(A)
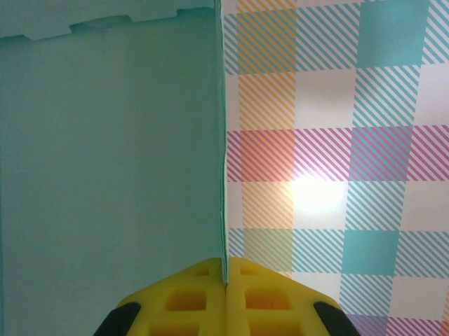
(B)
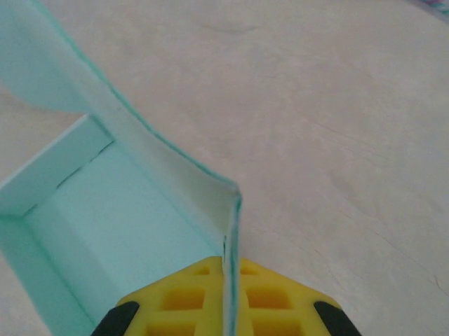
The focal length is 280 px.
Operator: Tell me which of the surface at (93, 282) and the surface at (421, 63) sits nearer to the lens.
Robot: Pretty sure it's the surface at (93, 282).
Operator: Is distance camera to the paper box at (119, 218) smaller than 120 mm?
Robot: nope
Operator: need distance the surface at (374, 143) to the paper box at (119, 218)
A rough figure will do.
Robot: About 216 mm apart.
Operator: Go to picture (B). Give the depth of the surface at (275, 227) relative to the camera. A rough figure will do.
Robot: The surface at (275, 227) sits about 214 mm away.
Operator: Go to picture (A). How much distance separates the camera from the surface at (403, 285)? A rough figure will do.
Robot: Somewhere near 483 mm.
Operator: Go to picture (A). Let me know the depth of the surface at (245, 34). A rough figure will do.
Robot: I'd estimate 411 mm.
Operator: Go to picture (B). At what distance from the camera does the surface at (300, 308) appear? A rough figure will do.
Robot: 61 mm, roughly.
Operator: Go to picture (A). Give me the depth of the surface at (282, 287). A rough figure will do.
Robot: 72 mm from the camera.
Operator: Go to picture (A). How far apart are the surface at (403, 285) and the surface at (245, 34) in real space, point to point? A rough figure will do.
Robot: approx 504 mm
